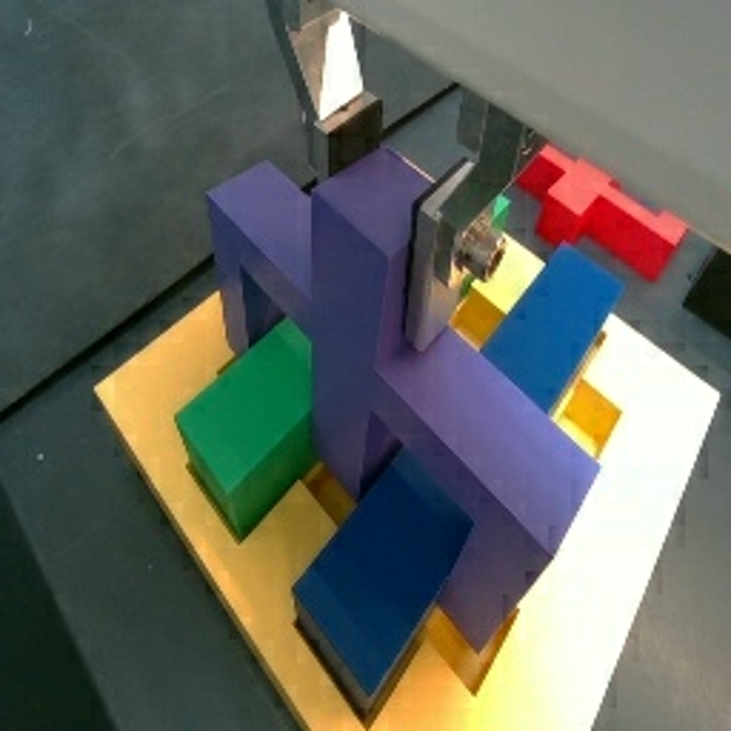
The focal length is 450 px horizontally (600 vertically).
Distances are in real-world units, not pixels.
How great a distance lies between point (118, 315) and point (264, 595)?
0.198 m

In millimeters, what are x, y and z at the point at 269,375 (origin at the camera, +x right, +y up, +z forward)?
(-38, -2, 194)

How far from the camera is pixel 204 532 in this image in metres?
0.188

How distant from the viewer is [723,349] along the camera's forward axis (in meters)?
0.324

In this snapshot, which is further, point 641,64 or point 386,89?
point 386,89

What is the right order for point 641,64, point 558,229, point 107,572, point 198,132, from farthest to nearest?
point 558,229 > point 198,132 > point 107,572 > point 641,64

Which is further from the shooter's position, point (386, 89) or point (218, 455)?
point (386, 89)

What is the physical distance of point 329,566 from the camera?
0.155 metres

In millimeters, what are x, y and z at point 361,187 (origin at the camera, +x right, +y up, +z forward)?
(1, 39, 129)

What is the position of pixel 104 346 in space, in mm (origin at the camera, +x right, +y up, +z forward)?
(-170, 11, 299)

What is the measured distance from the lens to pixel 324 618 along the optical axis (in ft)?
0.484

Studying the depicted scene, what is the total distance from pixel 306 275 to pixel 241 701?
0.495 ft

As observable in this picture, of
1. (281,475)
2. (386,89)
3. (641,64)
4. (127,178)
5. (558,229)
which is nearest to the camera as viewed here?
(641,64)

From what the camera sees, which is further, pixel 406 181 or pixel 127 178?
pixel 127 178

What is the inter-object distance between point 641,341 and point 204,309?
245 millimetres

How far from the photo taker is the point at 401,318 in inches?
5.39

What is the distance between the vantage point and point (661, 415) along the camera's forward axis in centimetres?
22.6

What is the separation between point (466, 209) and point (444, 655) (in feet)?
0.491

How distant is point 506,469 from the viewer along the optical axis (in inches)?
5.05

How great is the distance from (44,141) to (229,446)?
0.214m

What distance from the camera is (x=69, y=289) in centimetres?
28.2

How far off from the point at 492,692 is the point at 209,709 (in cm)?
12.7

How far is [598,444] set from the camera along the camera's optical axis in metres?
0.243
